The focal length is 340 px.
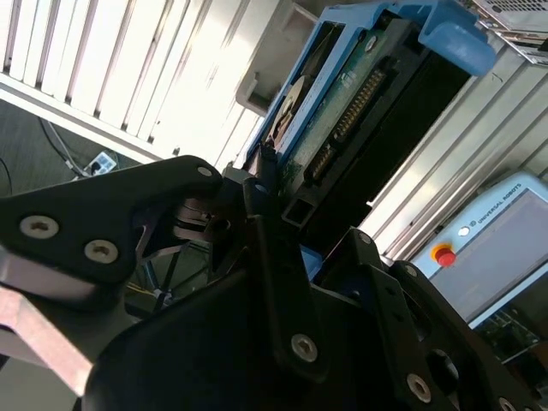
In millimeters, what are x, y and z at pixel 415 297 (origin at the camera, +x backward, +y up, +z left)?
(-111, -31, -47)

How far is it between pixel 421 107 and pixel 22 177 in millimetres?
1758

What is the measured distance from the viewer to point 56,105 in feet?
1.541

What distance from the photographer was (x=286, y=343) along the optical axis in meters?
0.063

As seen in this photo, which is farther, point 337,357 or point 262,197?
point 262,197

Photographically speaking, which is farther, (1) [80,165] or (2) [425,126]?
(1) [80,165]

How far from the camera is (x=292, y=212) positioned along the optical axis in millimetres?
124

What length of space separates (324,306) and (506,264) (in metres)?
0.642

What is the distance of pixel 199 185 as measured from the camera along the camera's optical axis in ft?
0.338

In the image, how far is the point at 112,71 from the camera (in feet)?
1.483

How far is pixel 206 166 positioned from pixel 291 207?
0.033 meters

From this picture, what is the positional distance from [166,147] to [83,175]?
43.47 inches

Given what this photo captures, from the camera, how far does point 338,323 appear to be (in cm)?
8.5

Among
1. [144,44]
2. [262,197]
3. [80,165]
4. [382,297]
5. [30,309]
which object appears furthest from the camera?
[80,165]

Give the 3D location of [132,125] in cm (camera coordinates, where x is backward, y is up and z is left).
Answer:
(-48.8, 11.3, 20.2)

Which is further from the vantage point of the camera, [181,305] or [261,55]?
[261,55]

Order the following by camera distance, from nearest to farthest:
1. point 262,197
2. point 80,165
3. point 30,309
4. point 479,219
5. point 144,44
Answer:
1. point 30,309
2. point 262,197
3. point 144,44
4. point 479,219
5. point 80,165

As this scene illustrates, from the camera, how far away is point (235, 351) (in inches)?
2.57

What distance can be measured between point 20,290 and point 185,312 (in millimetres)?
30

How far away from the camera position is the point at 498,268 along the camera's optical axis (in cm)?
59.2

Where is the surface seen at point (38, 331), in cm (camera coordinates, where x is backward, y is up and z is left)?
(-6.2, -2.4, 4.3)

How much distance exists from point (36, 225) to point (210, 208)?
52 mm

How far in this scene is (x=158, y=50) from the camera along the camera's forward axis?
0.440 metres
